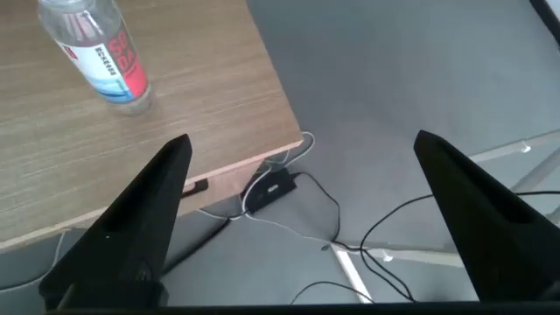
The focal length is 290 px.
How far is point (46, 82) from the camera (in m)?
0.365
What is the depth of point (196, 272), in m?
1.029
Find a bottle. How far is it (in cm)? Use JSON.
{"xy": [82, 23], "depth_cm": 20.7}
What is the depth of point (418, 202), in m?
1.310
